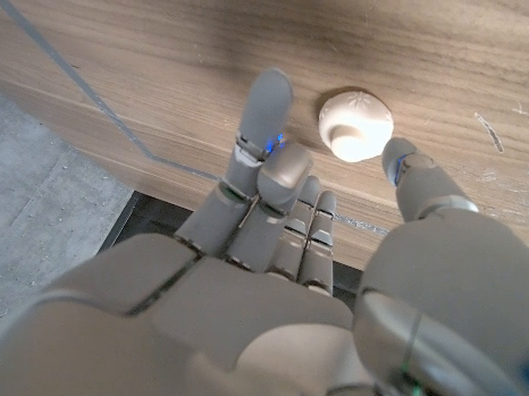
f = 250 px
Prompt: Do you know how wide the cap is? Reply in plain English.
Response: Close to 46 mm.

